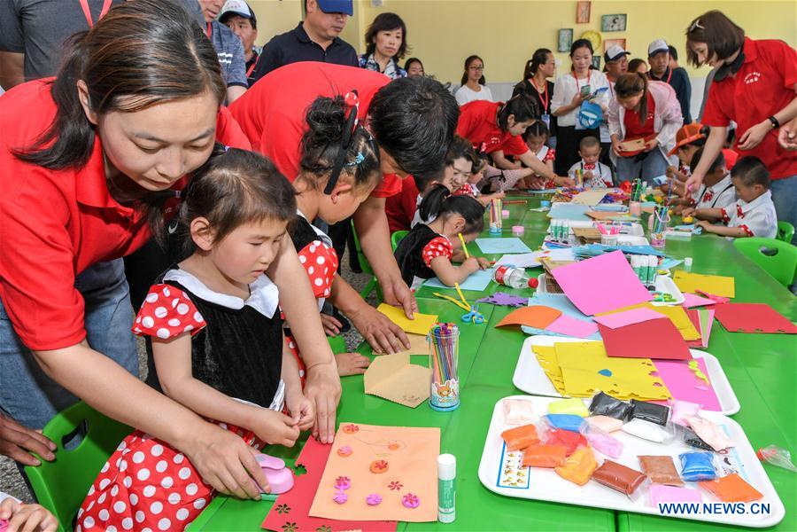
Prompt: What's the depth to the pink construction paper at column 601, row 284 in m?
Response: 2.01

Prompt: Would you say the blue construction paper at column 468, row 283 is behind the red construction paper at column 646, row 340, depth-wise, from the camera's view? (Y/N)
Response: Y.

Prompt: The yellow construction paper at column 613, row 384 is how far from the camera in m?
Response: 1.55

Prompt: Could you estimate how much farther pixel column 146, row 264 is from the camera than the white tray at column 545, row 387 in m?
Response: 0.52

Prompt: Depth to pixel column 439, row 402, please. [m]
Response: 1.50

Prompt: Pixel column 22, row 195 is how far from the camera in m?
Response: 1.25

